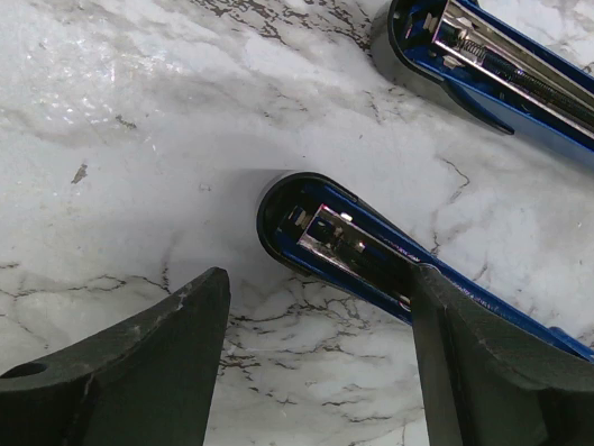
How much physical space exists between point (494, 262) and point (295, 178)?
0.096 metres

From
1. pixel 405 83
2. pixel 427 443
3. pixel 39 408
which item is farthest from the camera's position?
pixel 427 443

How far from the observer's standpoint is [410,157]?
167mm

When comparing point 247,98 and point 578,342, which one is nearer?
point 247,98

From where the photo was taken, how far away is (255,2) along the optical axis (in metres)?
0.145

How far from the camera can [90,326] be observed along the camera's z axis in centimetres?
15.3

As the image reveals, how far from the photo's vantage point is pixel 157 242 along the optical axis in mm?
154

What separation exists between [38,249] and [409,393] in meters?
0.138

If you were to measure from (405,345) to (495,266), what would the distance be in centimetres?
4.7

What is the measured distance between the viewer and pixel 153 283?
0.512ft

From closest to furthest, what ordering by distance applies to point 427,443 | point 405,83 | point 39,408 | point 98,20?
point 39,408 < point 98,20 < point 405,83 < point 427,443

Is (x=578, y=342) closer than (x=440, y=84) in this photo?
No

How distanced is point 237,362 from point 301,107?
3.45 inches

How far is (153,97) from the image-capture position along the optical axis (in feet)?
0.475

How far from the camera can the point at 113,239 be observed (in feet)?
0.495

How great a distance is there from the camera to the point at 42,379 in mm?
70

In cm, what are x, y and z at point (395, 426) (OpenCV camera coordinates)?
(3.9, 8.0, 18.9)

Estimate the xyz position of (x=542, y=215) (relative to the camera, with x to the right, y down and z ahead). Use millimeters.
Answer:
(98, -3, 185)

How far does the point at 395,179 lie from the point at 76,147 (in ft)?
0.327

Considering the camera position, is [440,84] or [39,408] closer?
[39,408]

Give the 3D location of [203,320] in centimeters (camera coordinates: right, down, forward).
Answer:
(-2.2, 2.4, 12.2)

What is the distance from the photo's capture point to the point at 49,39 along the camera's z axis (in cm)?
13.6

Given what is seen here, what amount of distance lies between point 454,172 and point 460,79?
0.042 meters
